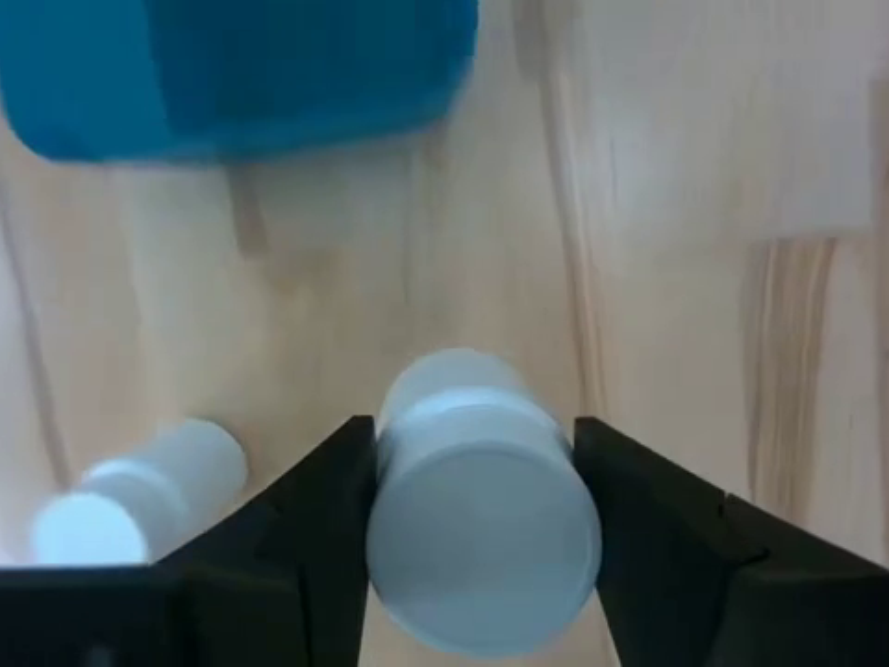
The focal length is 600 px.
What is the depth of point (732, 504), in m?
0.071
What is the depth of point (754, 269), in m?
0.204
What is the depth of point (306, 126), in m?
0.151
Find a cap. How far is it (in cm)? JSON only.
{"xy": [471, 397], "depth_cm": 10.4}
